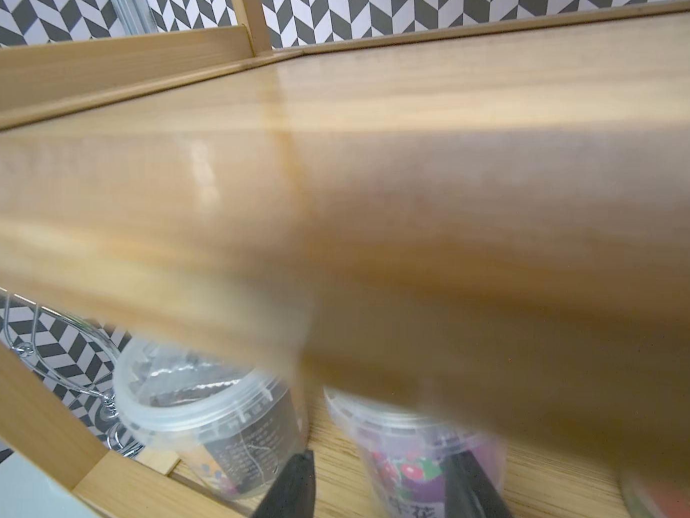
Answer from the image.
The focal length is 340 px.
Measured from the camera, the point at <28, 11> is 45.6cm away.
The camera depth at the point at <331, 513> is 14.2cm.
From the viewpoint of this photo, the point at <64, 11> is 48.6cm away.
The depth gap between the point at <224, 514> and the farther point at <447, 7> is 19.2cm.
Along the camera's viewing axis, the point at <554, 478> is 13.1cm out.
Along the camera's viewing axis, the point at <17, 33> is 45.1cm out.
